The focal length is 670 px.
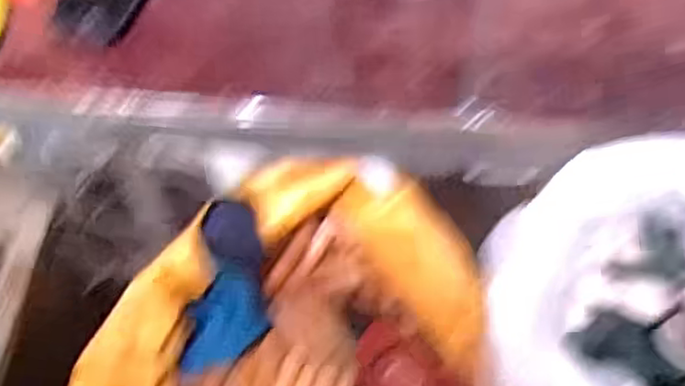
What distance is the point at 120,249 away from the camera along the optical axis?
1.27 m

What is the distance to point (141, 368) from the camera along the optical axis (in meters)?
0.71

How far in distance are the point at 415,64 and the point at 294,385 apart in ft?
1.25

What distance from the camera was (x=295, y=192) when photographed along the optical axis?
805 millimetres

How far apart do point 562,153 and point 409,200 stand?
0.16 m

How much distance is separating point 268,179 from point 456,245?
0.26m

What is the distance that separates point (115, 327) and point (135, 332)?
2.2 centimetres

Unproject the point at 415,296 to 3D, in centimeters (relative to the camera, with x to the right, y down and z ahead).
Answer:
(8.1, 11.8, 75.9)

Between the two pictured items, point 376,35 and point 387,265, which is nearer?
point 376,35

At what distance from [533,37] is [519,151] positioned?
0.12m

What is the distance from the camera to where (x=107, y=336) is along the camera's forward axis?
0.71 metres

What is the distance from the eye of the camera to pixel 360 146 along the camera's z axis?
26.01 inches

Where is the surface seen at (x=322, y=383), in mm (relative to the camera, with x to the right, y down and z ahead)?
(-24, 224, 775)

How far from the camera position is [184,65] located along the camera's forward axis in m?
0.66

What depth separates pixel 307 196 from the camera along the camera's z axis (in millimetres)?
775

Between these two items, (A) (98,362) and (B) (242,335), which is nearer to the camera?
(A) (98,362)

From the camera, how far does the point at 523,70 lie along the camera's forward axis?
67.4 centimetres

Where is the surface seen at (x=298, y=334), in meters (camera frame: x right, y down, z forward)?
(-0.053, 0.169, 0.793)

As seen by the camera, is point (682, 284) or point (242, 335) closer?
point (682, 284)

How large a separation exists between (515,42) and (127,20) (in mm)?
391

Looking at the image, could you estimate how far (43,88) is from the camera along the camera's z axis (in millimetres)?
676
